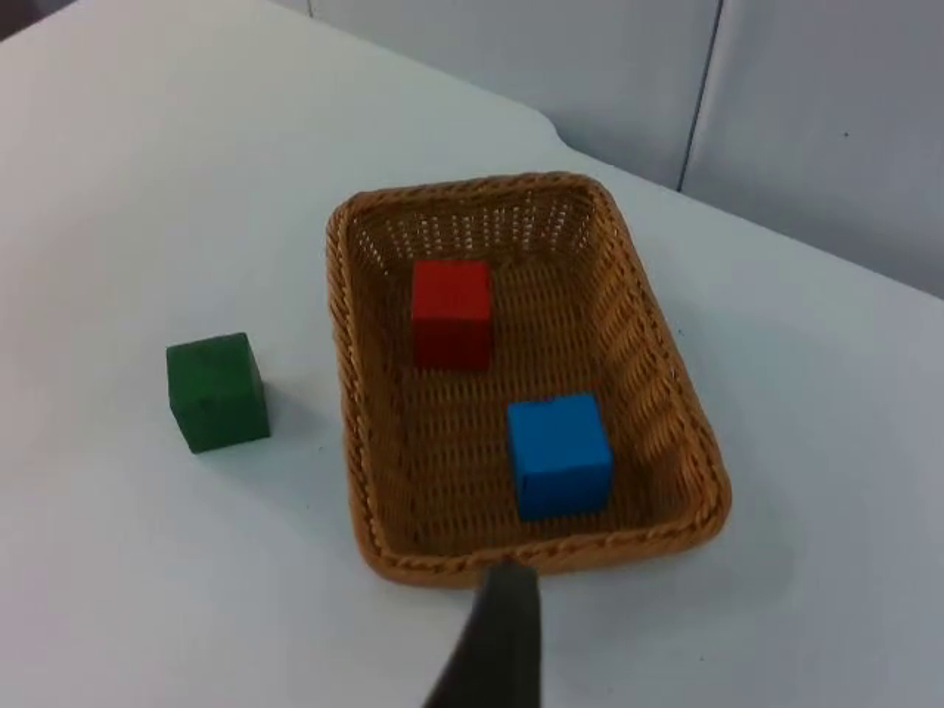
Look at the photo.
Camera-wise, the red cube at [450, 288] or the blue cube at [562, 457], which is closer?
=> blue cube
